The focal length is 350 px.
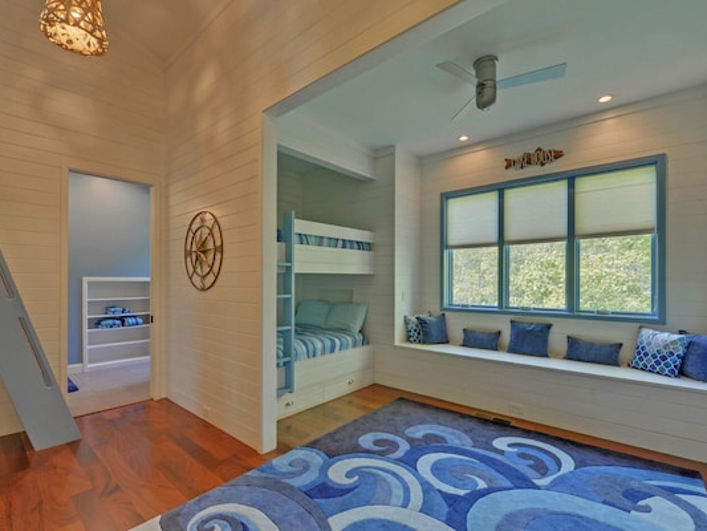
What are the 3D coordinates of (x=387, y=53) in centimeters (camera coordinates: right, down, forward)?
(20, -126, 211)

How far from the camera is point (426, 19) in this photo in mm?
1820

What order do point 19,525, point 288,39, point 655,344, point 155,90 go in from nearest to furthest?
point 19,525 → point 288,39 → point 655,344 → point 155,90

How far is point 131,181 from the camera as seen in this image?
3.90 meters

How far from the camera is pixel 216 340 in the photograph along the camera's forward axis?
333 cm

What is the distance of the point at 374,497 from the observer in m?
2.26

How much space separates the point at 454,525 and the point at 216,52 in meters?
4.27

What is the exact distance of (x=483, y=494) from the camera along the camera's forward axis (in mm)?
2335

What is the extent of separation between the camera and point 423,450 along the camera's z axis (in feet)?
9.47

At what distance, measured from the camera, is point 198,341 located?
11.8ft

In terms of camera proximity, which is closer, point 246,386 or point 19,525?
point 19,525

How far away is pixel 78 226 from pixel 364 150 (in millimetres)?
4440

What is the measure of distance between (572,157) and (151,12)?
184 inches

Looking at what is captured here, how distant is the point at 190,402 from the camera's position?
3654 mm

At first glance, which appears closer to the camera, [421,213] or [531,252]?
[531,252]

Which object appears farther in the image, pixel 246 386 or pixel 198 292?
pixel 198 292

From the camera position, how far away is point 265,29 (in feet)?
9.31

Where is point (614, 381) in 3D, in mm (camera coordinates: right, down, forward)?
(2297, 1022, 3157)

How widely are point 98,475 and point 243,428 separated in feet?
3.36

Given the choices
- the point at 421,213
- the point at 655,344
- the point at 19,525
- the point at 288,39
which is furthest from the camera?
the point at 421,213

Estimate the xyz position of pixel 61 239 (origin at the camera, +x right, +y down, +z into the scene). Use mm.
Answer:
(-2854, -253, 3359)

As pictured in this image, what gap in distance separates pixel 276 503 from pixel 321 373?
180 centimetres

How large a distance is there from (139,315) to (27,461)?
3.41m
